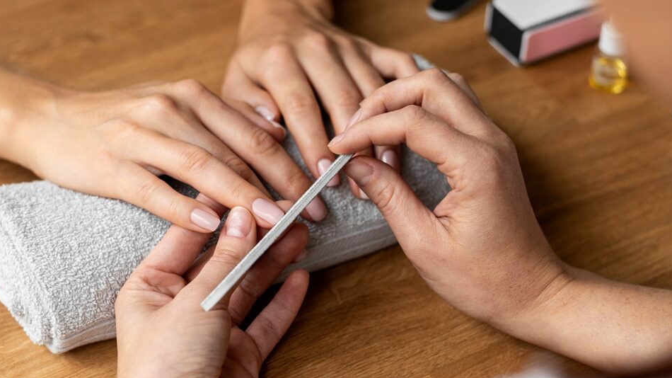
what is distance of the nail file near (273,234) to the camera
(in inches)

28.6 inches.

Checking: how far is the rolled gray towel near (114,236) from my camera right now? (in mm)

755 millimetres.

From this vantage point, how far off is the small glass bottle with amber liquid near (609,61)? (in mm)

908 millimetres.

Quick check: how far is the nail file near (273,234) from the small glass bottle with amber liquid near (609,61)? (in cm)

31.6 centimetres.

